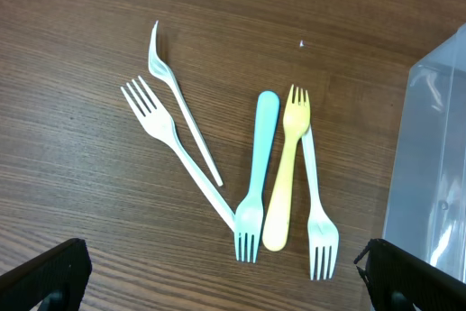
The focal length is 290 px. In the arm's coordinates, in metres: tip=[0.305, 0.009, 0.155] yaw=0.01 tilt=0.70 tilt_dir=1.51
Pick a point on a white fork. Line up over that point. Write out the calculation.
White fork: pixel (322, 229)
Going straight down, the gripper lands at: (216, 233)
Offset right in the image ≈ 0.094 m
Offset up in the image ≈ 0.003 m
Image right, in the arm's axes = (cos(yaw), sin(yaw)) = (cos(0.01), sin(0.01)) = (1.000, 0.010)
Image up, in the arm's axes = (-sin(yaw), cos(yaw)) = (-0.010, 1.000)
Move = offset right × image right + offset up × image up = 0.094 × (1.000, 0.010) + 0.003 × (-0.010, 1.000) = (0.094, 0.004) m
Target = tip + move = (0.305, 0.009) + (0.094, 0.004) = (0.399, 0.013) m
Distance to move = √(0.094² + 0.004²) = 0.094 m
Already lined up (within 0.02 m)? 0.094 ≥ 0.02, so no
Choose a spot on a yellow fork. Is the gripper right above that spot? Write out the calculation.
Yellow fork: pixel (296, 116)
Going straight down, the gripper lands at: (216, 233)
Offset right in the image ≈ 0.074 m
Offset up in the image ≈ 0.108 m
Image right, in the arm's axes = (cos(yaw), sin(yaw)) = (cos(0.01), sin(0.01)) = (1.000, 0.010)
Image up, in the arm's axes = (-sin(yaw), cos(yaw)) = (-0.010, 1.000)
Move = offset right × image right + offset up × image up = 0.074 × (1.000, 0.010) + 0.108 × (-0.010, 1.000) = (0.073, 0.109) m
Target = tip + move = (0.305, 0.009) + (0.073, 0.109) = (0.378, 0.118) m
Distance to move = √(0.073² + 0.109²) = 0.131 m
Lined up (within 0.02 m)? 0.131 ≥ 0.02, so no
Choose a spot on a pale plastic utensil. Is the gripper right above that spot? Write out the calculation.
Pale plastic utensil: pixel (250, 210)
Going straight down, the gripper lands at: (216, 233)
Offset right in the image ≈ 0.029 m
Offset up in the image ≈ 0.020 m
Image right, in the arm's axes = (cos(yaw), sin(yaw)) = (cos(0.01), sin(0.01)) = (1.000, 0.010)
Image up, in the arm's axes = (-sin(yaw), cos(yaw)) = (-0.010, 1.000)
Move = offset right × image right + offset up × image up = 0.029 × (1.000, 0.010) + 0.020 × (-0.010, 1.000) = (0.029, 0.020) m
Target = tip + move = (0.305, 0.009) + (0.029, 0.020) = (0.334, 0.029) m
Distance to move = √(0.029² + 0.020²) = 0.035 m
Lined up (within 0.02 m)? 0.035 ≥ 0.02, so no
